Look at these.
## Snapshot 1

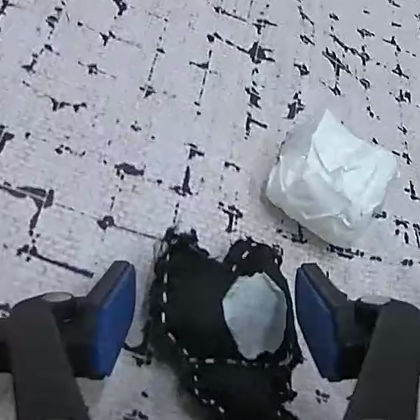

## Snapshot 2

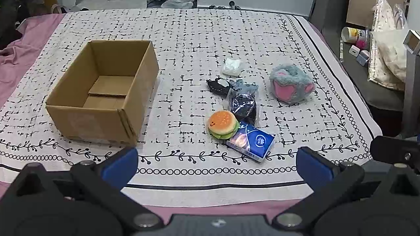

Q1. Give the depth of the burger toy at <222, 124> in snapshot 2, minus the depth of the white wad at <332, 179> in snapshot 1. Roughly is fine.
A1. 23 centimeters.

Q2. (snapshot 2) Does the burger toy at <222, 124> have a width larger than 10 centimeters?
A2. No.

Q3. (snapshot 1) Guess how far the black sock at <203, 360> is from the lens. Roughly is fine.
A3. 14 centimeters.

